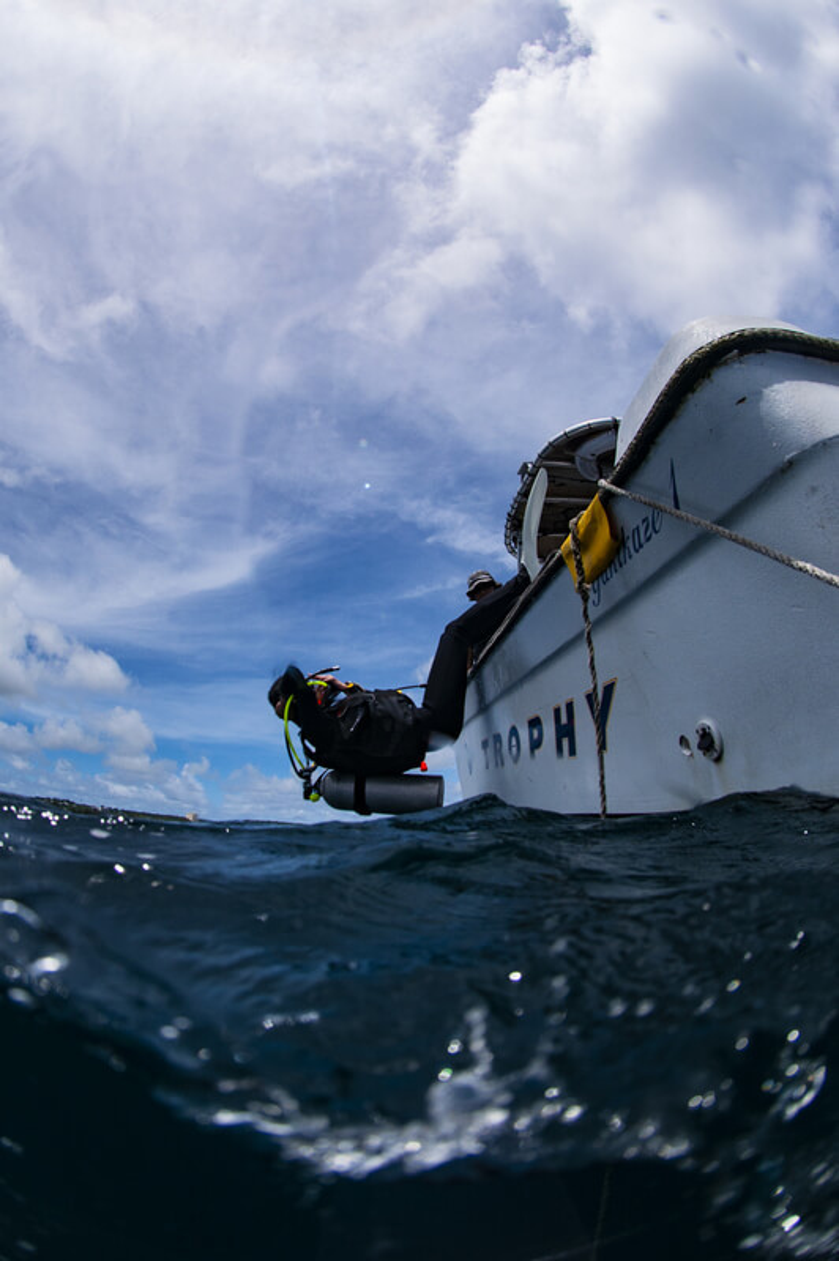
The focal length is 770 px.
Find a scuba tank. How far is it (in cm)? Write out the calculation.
Position in the image: (357, 782)
Opposite edges: (284, 729), (434, 809)
Size in pixels = √((434 − 284)² + (809 − 729)²) = 170 px
Physical size ≈ 85.2 cm
Distance from the camera = focal length × physical size / size in pixels = 770 × 85.2 / 170 = 385.9 cm
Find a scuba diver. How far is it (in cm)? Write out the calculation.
Position in the image: (388, 713)
Opposite edges: (294, 760), (527, 584)
Size in pixels = √((527 − 294)² + (760 − 584)²) = 292 px
Physical size ≈ 144.3 cm
Distance from the camera = focal length × physical size / size in pixels = 770 × 144.3 / 292 = 380.5 cm
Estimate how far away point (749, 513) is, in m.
2.035
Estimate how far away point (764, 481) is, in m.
1.982
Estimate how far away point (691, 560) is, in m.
2.247
